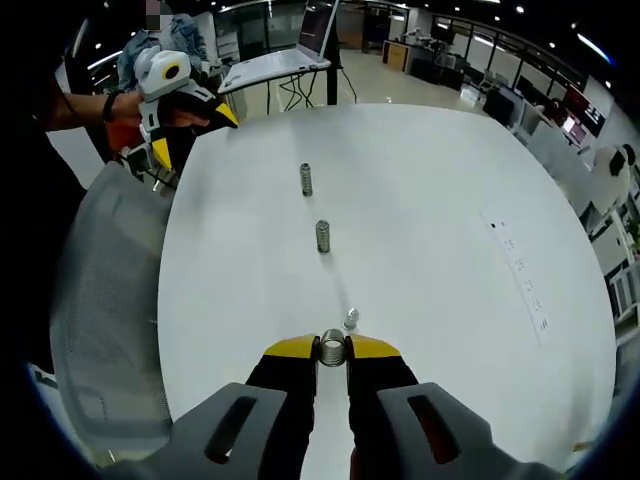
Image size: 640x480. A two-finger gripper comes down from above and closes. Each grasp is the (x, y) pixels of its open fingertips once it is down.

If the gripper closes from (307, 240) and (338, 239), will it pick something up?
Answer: Yes

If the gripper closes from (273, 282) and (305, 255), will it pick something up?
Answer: No

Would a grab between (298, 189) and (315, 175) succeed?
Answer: Yes

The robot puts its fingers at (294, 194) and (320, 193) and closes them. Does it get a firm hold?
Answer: No

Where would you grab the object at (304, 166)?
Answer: [[293, 183], [318, 180]]

